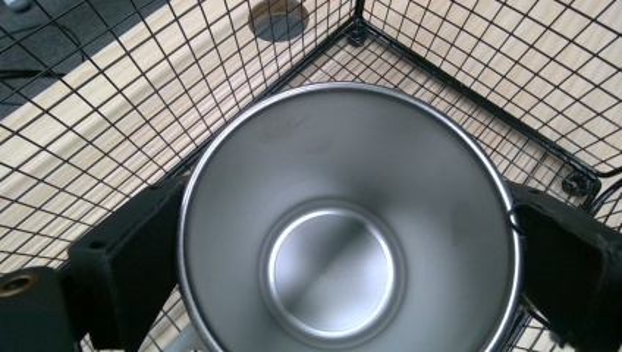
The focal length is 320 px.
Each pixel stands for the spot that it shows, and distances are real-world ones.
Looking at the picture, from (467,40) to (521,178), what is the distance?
118 millimetres

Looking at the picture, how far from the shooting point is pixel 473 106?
0.730 feet

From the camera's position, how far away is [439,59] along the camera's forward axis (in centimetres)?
24.0

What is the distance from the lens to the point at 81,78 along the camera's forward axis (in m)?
0.23

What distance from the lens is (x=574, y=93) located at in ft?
0.74

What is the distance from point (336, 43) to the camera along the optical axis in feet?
0.80

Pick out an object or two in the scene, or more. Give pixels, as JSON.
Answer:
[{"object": "shiny metal cup", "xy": [348, 242]}]

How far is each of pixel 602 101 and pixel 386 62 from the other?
0.15 m

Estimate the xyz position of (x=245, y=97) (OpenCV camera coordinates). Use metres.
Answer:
(-0.047, -0.056, 0.227)

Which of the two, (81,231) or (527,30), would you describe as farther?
(527,30)

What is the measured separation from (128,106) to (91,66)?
0.05 m

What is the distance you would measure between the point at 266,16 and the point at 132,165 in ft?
0.52

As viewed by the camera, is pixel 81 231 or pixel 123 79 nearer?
pixel 81 231

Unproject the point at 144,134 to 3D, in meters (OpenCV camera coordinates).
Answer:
(-0.114, -0.029, 0.218)

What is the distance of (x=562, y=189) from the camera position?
0.647 feet

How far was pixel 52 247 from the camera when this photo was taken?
7.36 inches

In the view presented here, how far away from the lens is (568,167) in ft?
0.66
